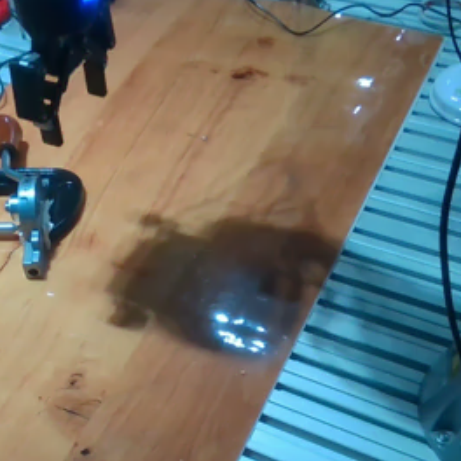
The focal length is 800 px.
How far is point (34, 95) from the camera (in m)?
0.738
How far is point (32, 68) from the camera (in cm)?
72.4
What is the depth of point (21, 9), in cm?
72.0
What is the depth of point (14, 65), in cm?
72.8
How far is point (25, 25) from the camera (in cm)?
73.1
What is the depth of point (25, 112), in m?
0.760
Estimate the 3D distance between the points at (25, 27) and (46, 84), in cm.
5.7
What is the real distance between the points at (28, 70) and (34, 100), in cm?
2.9
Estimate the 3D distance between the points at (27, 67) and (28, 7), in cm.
5.1
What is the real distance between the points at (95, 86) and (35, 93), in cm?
13.1
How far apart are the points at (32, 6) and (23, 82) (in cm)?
6.8
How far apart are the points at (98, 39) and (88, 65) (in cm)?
2.9
